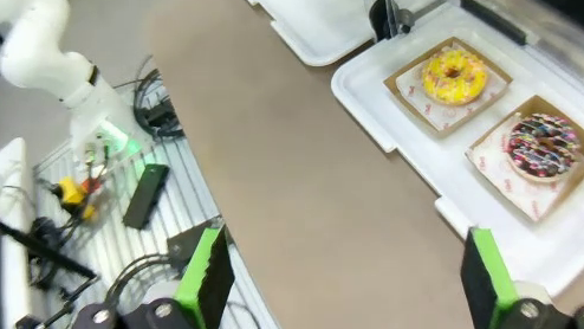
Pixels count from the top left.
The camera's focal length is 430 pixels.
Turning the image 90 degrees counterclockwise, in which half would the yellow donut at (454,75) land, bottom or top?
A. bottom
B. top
B.
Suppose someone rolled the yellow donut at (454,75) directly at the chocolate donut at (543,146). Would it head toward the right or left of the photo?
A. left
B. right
B.
